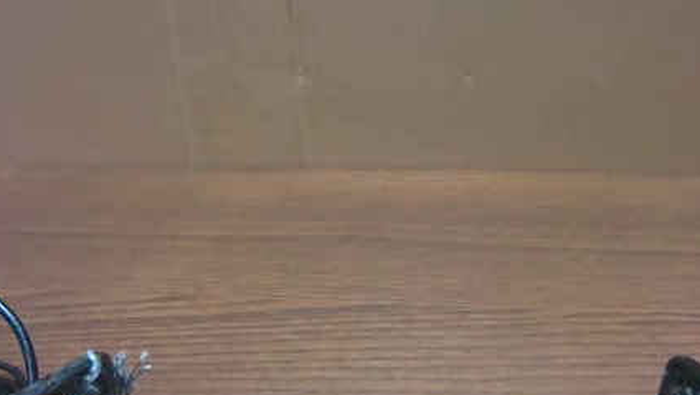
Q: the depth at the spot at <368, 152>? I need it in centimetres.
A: The spot at <368, 152> sits about 63.8 centimetres away.
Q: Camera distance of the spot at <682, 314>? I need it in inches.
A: Approximately 14.5 inches.
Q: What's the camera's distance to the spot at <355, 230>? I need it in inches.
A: About 20.3 inches from the camera.
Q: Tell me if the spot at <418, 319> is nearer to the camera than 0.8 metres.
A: Yes
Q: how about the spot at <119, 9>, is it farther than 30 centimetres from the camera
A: Yes
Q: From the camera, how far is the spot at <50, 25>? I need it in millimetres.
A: It's roughly 643 millimetres from the lens.
